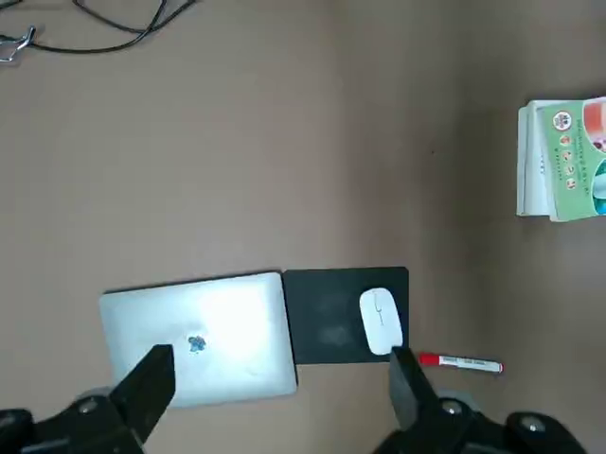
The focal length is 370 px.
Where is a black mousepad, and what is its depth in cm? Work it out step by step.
Pixel: (327, 322)
Edge pixels: (345, 269), (348, 362)
Size in the image = sqrt((348 - 345)**2 + (362 - 269)**2) = 93 px
Actual size ~ 16.1 cm
Distance from the camera = focal length * actual size / size in the image = 370 * 16.1 / 93 = 64.1 cm
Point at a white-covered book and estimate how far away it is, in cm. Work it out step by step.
Pixel: (533, 171)
Edge pixels: (561, 100), (561, 221)
Size in the image = 221 - 100 = 121 px
Actual size ~ 18.2 cm
Distance from the camera = focal length * actual size / size in the image = 370 * 18.2 / 121 = 55.7 cm
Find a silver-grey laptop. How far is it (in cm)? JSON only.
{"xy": [213, 332], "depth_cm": 60.7}
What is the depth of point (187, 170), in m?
0.593
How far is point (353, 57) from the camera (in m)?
0.578
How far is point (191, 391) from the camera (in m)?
0.616
